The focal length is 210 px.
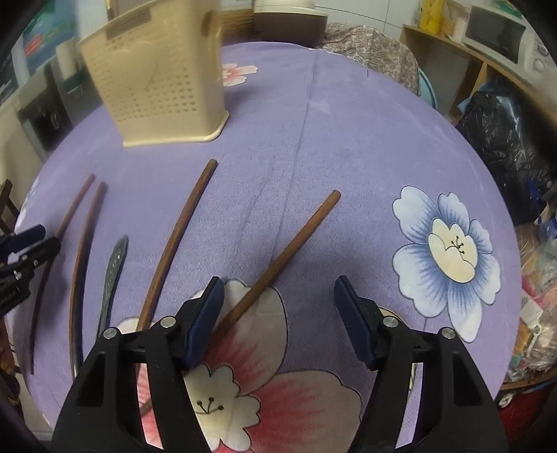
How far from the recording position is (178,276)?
126mm

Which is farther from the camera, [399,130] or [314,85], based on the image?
[314,85]

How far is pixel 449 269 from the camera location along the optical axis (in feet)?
0.423

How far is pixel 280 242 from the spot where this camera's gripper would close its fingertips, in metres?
0.028

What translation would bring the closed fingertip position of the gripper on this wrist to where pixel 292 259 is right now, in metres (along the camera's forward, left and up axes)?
(0.006, -0.007, 0.014)

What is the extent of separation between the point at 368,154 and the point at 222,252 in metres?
0.163

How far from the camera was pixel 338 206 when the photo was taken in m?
0.157

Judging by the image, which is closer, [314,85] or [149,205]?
[149,205]

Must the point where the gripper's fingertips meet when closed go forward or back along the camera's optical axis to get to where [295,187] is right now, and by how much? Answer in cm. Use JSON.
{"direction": "forward", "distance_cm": 3.6}

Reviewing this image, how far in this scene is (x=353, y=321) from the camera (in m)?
0.081

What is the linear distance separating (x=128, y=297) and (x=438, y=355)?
0.173m

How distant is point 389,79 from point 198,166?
426mm

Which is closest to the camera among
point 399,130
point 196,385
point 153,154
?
point 196,385

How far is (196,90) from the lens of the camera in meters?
0.150

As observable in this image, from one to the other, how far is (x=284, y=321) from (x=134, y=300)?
0.101 metres

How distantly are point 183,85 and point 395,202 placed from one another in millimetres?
208

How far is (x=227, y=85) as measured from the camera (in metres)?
0.277

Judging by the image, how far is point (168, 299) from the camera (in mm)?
117

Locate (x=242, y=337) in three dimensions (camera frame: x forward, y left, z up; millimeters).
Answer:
(108, 21, -64)

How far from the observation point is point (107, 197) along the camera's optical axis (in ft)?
0.522

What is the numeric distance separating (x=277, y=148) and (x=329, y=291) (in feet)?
0.439

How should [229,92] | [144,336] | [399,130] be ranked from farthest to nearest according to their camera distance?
1. [229,92]
2. [399,130]
3. [144,336]

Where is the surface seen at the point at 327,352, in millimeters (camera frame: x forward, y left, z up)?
(105, -27, -72)

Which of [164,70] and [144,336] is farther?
[164,70]

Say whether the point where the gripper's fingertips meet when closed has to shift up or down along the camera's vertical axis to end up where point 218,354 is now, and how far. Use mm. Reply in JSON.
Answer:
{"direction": "down", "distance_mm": 37}

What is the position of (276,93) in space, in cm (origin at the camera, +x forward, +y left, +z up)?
(25.7, 0.3, 18.2)

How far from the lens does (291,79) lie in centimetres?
28.6
